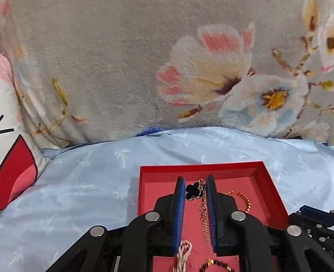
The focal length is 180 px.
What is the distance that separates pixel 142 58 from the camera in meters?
0.306

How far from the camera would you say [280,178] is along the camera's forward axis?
13.47 inches

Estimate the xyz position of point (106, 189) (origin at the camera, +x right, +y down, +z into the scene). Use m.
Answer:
(-0.124, 0.106, 0.344)

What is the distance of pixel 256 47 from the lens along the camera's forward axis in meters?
0.277

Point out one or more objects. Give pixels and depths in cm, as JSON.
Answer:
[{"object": "red tray", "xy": [147, 196], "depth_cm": 33.0}, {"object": "black clover pendant", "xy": [194, 191], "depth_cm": 12.7}, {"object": "floral grey cushion", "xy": [195, 44], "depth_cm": 28.4}]

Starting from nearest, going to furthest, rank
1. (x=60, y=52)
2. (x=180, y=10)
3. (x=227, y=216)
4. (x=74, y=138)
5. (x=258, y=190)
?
(x=227, y=216), (x=180, y=10), (x=60, y=52), (x=258, y=190), (x=74, y=138)

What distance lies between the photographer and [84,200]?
12.51 inches

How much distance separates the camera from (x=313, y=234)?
12.1cm

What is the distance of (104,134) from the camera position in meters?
0.432

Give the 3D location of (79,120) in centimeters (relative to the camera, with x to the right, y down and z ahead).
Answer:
(-21.0, -3.5, 40.0)

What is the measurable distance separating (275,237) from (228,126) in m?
0.385

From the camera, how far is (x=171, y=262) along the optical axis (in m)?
0.234

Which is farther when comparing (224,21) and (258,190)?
(258,190)

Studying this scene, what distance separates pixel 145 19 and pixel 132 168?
288 mm

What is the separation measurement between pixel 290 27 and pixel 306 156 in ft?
1.086

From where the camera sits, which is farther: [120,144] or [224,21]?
[120,144]

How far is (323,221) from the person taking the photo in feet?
0.470

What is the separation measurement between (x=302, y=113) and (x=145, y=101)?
397 mm
